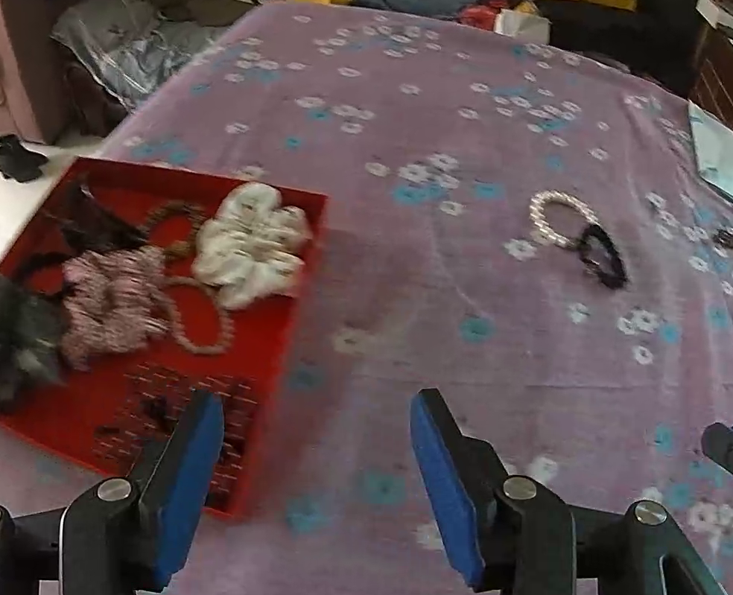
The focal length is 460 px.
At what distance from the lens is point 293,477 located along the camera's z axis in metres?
0.251

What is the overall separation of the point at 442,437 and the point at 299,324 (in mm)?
223

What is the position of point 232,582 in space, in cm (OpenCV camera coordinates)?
(-6.9, 15.8, 20.9)

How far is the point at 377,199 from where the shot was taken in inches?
15.22

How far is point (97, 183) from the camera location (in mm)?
347

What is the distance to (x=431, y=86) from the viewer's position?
1.674 ft

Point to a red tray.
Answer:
(287, 307)

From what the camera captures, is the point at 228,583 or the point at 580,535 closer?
the point at 580,535

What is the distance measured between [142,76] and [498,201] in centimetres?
133.7

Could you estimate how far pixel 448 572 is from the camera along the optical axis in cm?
22.6

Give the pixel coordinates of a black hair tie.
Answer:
[602, 254]

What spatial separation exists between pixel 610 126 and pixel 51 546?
642mm

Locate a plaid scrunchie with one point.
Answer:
(110,298)

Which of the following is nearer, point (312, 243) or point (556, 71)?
point (312, 243)

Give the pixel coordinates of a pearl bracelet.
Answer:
[557, 220]

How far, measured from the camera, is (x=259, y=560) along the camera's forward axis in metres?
0.220

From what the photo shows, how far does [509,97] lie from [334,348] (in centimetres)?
40.5

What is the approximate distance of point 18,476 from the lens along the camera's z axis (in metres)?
0.216

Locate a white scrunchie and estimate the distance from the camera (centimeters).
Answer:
(255, 246), 31.1 centimeters

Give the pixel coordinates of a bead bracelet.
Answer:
(203,317)

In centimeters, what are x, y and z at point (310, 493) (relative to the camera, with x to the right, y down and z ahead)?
(-3.0, 11.3, 24.6)

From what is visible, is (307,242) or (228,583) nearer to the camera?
(228,583)

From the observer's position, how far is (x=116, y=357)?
0.270 metres
